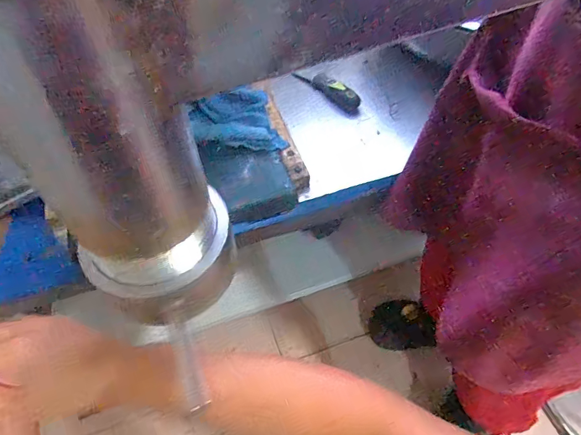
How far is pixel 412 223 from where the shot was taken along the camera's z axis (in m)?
0.851

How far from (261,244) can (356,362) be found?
358 mm

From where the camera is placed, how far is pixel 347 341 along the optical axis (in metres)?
0.961

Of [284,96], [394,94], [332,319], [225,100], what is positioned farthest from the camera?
[332,319]

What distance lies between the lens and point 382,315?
935 millimetres

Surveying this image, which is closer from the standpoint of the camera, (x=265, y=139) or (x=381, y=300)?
(x=265, y=139)

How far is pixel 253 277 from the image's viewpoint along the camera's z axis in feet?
3.180

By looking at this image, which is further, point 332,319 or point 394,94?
point 332,319

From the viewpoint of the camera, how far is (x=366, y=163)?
0.683 m

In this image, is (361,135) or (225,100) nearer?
(225,100)

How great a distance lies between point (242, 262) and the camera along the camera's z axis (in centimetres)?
95.8

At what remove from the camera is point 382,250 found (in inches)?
36.19

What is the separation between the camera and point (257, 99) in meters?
0.564

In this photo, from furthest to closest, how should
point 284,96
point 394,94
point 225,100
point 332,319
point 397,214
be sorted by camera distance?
point 332,319 → point 397,214 → point 284,96 → point 394,94 → point 225,100

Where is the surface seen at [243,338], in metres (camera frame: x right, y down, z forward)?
(-0.112, 0.287, 0.964)

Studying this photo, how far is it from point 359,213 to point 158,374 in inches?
22.66

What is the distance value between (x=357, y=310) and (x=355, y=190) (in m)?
0.285

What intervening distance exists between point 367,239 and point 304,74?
40.2 centimetres

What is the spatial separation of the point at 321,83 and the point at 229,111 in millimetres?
223

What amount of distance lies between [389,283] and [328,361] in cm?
23.9

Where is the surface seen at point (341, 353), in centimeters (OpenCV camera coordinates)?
(12.1, 32.2, 96.1)

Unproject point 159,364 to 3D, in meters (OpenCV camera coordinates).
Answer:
(-0.288, 0.322, 0.889)

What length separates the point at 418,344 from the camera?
898 mm
